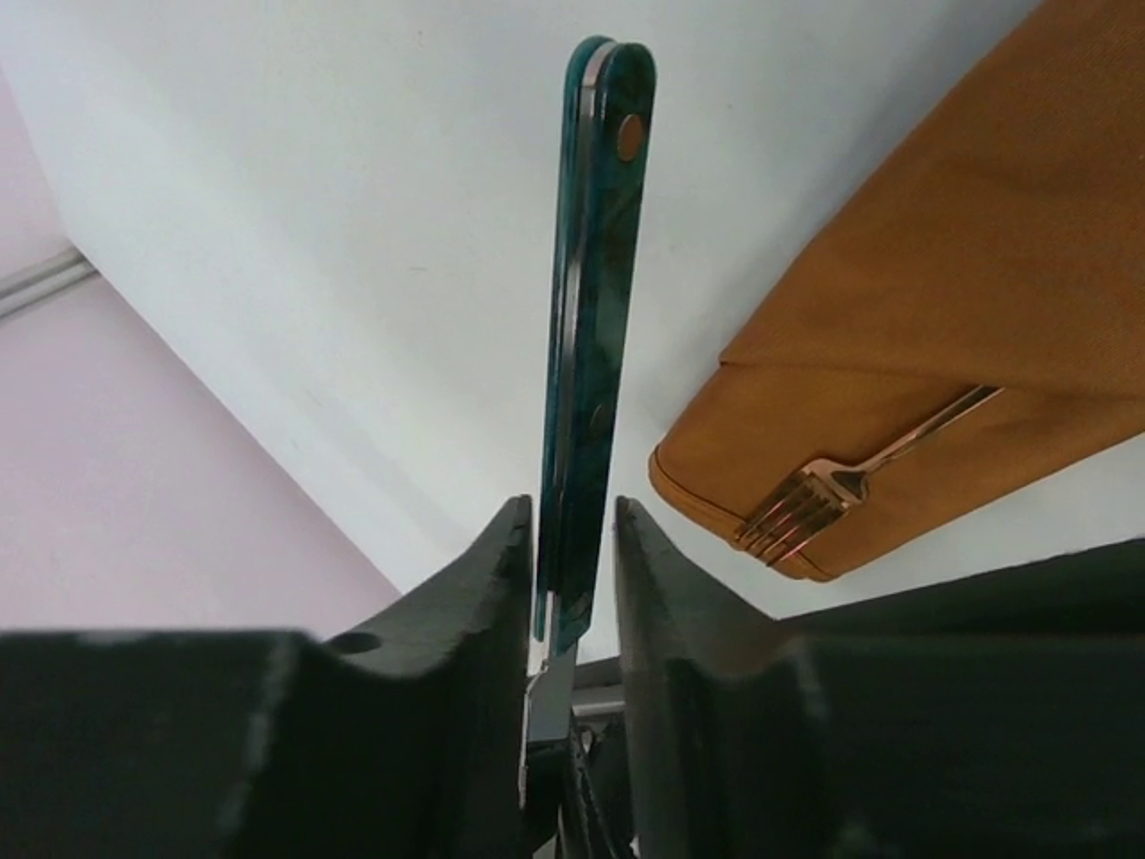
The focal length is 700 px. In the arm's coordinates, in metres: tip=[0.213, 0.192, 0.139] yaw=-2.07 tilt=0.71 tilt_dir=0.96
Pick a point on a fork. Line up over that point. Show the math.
Fork: at (825, 491)
Where the gripper would land: (807, 294)
Gap right in the picture ≈ 0.023 m
Gap up in the picture ≈ -0.078 m
Picture right, in the arm's axes = (cos(yaw), sin(yaw)) = (cos(-2.07), sin(-2.07)) = (-0.479, -0.878)
Picture up, in the arm's axes = (-sin(yaw), cos(yaw)) = (0.878, -0.479)
Move = gap right × picture right + gap up × picture up = 0.023 × (-0.479, -0.878) + (-0.078) × (0.878, -0.479) = (-0.080, 0.017) m
New position = tip + move = (0.213, 0.192) + (-0.080, 0.017) = (0.133, 0.209) m
Distance to move = √((-0.080)² + 0.017²) = 0.082 m
Lined up before moving (within 0.02 m)? 0.082 ≥ 0.02, so no
